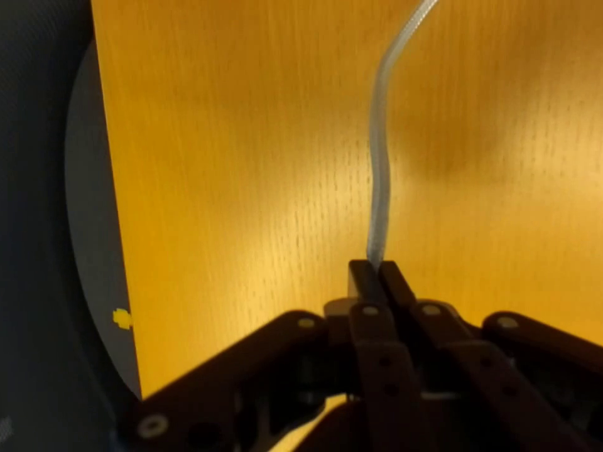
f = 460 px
Input: From the camera's viewpoint, is the spot at x=598, y=400 closer in than the spot at x=425, y=115? Return a boolean.
Output: True
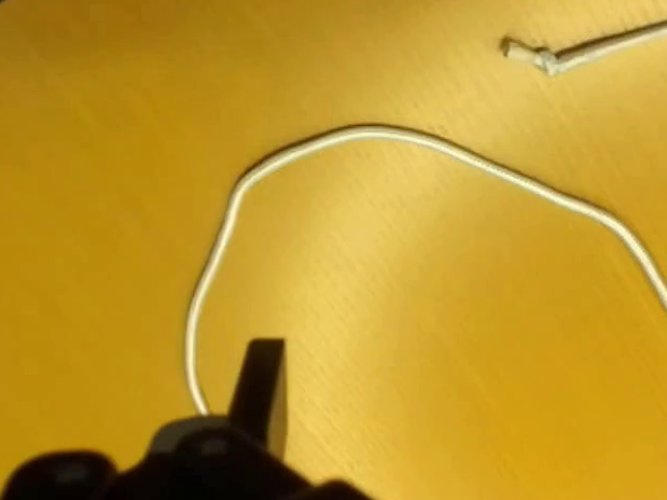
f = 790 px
Input: From the camera's viewpoint, is the spot at x=46, y=415 closer in than the spot at x=484, y=205? Return a boolean.
Output: False
